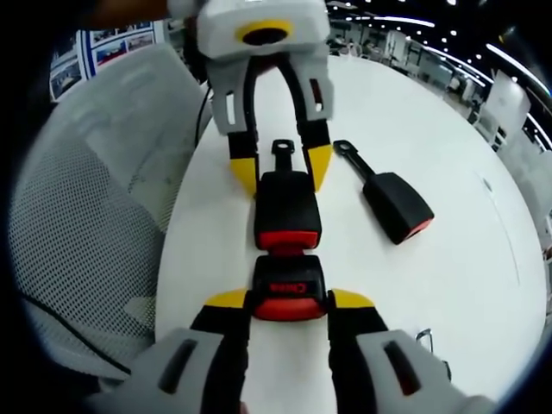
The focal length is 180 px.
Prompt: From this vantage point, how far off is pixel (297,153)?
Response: 217 millimetres

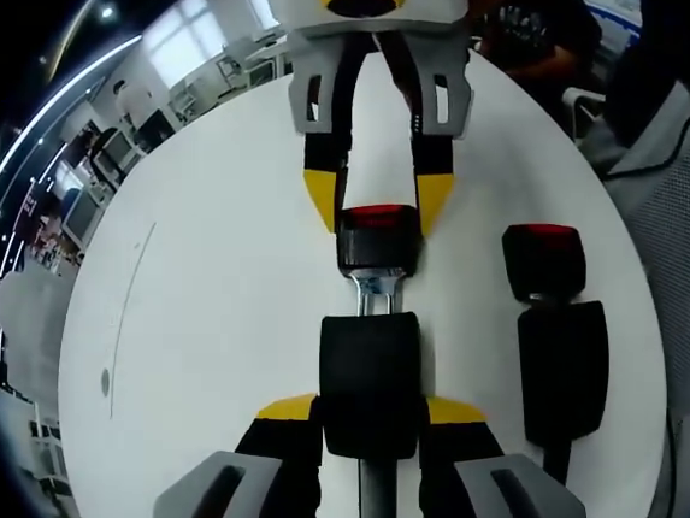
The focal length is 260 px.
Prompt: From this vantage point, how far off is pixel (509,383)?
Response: 108 millimetres

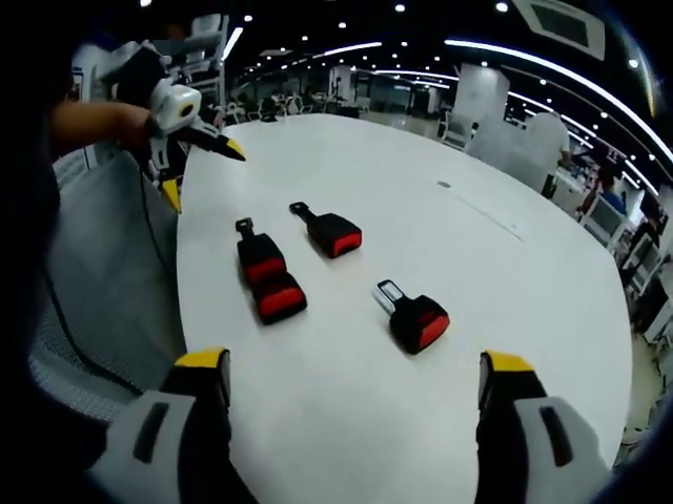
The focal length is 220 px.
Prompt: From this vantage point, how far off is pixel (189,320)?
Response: 198 millimetres

